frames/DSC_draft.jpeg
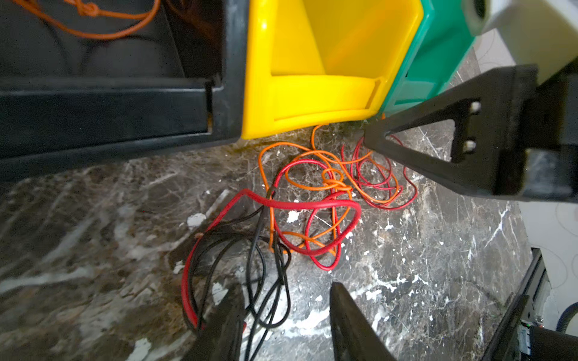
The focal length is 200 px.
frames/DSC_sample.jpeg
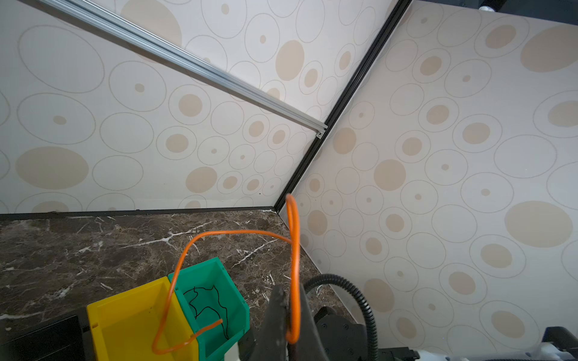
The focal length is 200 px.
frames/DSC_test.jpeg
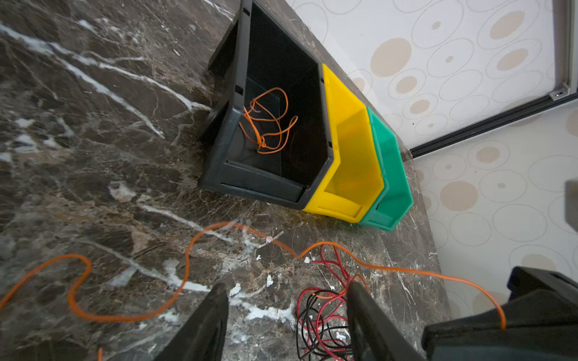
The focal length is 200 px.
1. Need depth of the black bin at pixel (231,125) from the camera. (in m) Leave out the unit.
0.148
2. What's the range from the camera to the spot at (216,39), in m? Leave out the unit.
0.261
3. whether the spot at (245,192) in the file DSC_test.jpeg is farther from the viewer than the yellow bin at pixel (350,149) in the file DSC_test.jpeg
no
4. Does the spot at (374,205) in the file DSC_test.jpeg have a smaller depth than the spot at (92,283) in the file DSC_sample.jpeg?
yes
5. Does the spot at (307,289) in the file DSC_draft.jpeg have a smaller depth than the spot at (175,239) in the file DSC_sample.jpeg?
yes
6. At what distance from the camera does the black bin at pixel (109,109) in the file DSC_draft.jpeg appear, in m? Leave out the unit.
0.067
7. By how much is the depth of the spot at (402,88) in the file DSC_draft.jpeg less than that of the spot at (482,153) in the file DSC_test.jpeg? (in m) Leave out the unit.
0.533
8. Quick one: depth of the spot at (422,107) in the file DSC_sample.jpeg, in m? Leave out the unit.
0.667
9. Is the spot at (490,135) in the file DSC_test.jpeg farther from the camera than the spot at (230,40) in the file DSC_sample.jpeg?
yes
